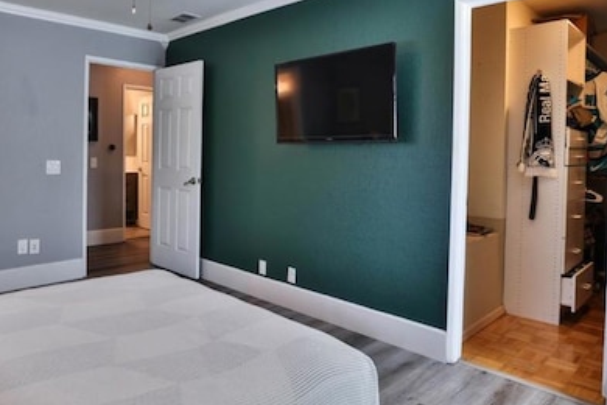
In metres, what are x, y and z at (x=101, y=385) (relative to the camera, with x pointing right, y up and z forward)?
(-0.55, -0.50, 1.24)

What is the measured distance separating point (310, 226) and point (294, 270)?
1.29 ft

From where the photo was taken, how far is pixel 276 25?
3645 mm

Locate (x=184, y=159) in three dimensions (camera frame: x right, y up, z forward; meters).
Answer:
(-1.17, 0.42, 4.34)

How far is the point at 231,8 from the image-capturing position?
3.80m

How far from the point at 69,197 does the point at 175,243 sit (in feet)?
3.62

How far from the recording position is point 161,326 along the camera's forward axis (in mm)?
1698

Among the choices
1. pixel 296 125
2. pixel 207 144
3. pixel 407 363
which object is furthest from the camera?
pixel 207 144

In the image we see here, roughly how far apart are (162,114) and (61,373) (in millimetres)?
3606

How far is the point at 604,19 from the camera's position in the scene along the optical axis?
4.54 m

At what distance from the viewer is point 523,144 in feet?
12.1

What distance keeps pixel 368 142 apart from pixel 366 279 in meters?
0.93

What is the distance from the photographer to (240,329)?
67.6 inches

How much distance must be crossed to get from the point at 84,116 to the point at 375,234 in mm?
2939

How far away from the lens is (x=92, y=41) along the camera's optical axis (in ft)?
13.5

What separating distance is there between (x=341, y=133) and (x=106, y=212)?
4021mm

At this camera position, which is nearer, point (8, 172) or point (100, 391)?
point (100, 391)

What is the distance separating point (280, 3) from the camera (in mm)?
3555

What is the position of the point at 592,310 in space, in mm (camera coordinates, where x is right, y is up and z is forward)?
(2275, -843, 4089)

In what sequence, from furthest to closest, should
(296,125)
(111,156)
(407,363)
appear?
(111,156) → (296,125) → (407,363)

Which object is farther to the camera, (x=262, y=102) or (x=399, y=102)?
(x=262, y=102)

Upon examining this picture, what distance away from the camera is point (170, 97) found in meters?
4.43

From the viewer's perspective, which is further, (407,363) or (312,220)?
(312,220)
